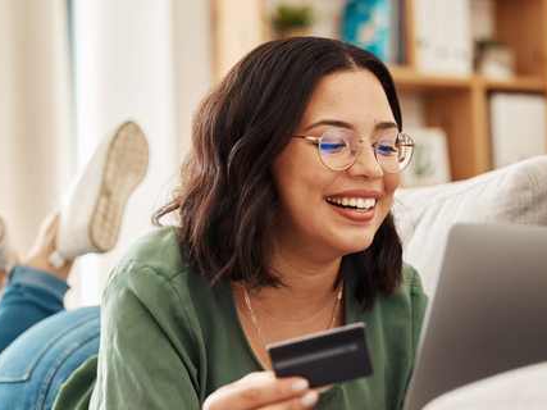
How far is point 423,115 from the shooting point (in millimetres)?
2801

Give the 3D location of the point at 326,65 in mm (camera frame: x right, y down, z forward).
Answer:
(72, -192, 991)

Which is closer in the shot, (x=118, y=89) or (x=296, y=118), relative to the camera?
(x=296, y=118)

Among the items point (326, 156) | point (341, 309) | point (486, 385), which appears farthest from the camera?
point (341, 309)

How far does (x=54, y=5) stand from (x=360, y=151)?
1965 millimetres

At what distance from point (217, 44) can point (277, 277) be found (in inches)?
62.2

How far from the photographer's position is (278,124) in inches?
37.6

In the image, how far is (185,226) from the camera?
105 centimetres

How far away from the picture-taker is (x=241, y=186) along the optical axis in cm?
99

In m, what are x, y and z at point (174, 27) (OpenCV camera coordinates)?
(-0.33, -0.60, 2.41)

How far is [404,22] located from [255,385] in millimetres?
2040

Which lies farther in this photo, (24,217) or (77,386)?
(24,217)

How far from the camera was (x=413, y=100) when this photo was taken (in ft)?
9.09

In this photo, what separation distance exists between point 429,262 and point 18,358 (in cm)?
73

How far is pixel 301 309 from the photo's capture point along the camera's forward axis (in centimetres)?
108

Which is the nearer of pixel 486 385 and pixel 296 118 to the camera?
pixel 486 385

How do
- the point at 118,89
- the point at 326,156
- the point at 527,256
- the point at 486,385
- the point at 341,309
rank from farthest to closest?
the point at 118,89
the point at 341,309
the point at 326,156
the point at 527,256
the point at 486,385

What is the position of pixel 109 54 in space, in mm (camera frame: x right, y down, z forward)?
(-544, -499, 2359)

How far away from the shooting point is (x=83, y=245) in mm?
1517

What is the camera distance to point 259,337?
40.1 inches

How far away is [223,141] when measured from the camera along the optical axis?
3.32ft

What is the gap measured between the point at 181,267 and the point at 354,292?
287 mm

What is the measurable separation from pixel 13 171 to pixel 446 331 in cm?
222
